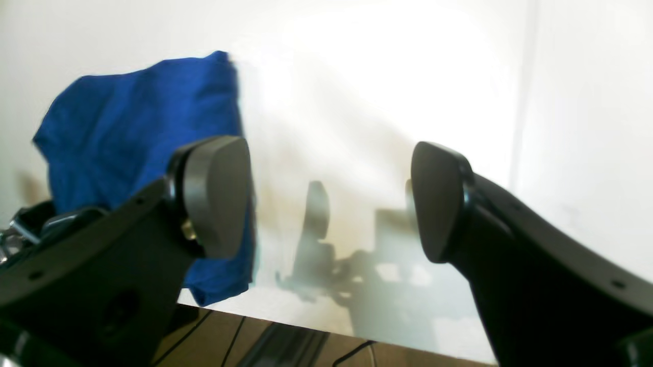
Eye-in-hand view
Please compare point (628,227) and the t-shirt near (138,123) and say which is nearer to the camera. Point (628,227) is closer to the camera.
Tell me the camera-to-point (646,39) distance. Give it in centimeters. That's 15.8 cm.
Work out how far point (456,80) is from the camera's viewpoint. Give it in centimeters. It's roughly 18.9 cm from the lens.
